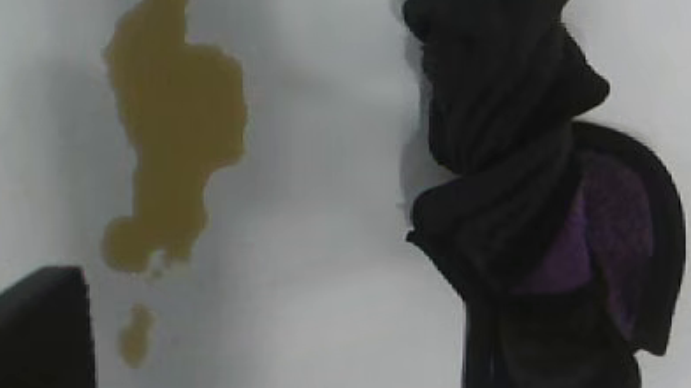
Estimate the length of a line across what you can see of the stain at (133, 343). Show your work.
Physical size ≈ 1.8 cm
Endpoints: (129, 365), (141, 306)
Size in pixels = √((141 − 129)² + (365 − 306)²) = 60 px
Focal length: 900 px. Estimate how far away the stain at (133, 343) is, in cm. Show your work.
Depth = focal length × physical size ÷ size in pixels = 900 × 1.8 ÷ 60 = 27.0 cm
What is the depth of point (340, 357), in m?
0.272
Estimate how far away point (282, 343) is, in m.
0.276
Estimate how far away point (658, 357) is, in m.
0.252
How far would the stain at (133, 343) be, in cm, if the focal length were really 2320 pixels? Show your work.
Depth = focal length × physical size ÷ size in pixels = 2320 × 1.8 ÷ 60 = 69.6 cm
